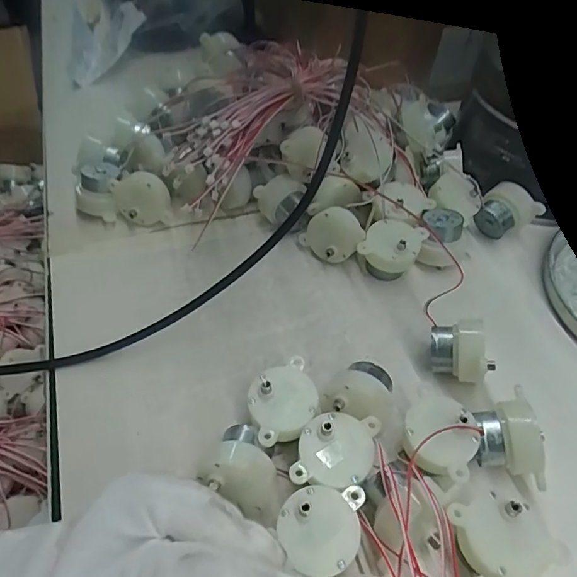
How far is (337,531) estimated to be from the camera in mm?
181

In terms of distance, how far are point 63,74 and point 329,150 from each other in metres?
0.322

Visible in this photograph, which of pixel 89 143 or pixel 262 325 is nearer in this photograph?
pixel 262 325

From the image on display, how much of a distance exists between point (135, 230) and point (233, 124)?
0.099 m

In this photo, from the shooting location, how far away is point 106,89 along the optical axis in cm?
43.4

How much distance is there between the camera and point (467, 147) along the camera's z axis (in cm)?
32.7

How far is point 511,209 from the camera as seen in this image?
0.300 metres

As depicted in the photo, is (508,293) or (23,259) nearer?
(508,293)

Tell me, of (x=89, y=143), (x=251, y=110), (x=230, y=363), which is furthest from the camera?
(x=89, y=143)

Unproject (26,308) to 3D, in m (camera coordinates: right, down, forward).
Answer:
(-0.217, 0.016, 0.389)

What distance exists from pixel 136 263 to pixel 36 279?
0.518 ft

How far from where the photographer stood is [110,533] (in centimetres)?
15.8

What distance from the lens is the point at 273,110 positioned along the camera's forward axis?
28.5cm

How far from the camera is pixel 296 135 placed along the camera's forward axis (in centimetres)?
28.9

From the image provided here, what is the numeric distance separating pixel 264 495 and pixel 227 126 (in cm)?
19.3

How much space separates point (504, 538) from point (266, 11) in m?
0.488

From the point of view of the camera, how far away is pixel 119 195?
0.980 ft

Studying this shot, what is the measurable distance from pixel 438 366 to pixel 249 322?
0.105 m

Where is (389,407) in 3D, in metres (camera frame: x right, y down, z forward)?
(0.045, 0.053, 0.209)

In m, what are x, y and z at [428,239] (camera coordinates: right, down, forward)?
(0.084, -0.029, 0.282)

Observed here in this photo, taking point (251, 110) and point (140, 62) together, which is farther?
point (140, 62)

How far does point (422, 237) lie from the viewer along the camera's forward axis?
0.921 ft

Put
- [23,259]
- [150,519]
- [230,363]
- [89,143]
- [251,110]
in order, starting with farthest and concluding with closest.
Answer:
[23,259]
[89,143]
[251,110]
[230,363]
[150,519]
